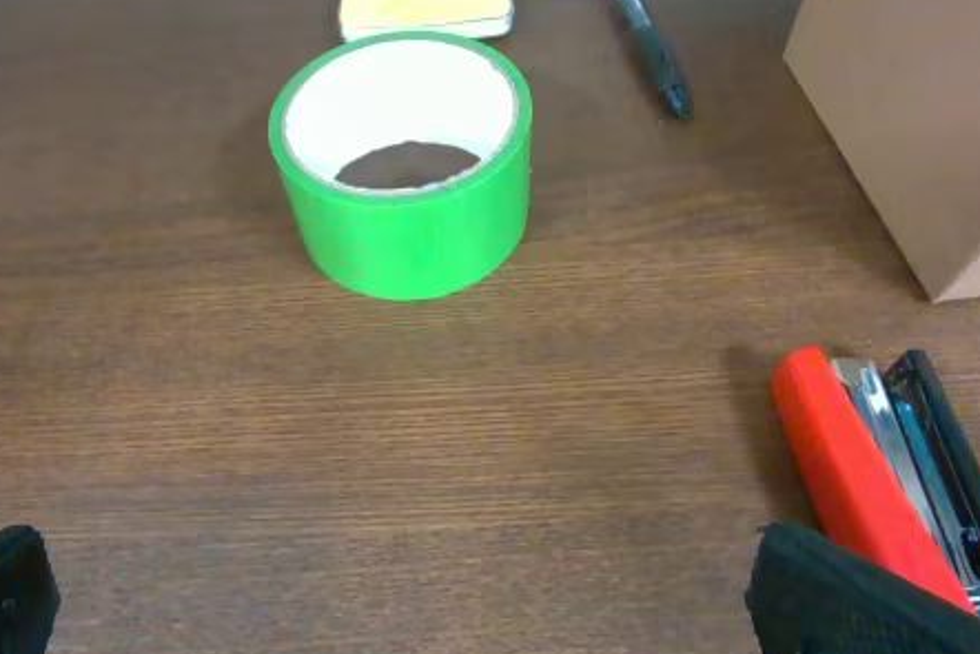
Along the gripper's pointing direction, the pen at (648, 43) lies ahead of the fingertips by 0.265 m.
The sideways and vertical offset from the gripper's axis to the pen at (648, 43) is 0.104 m right and 0.038 m up.
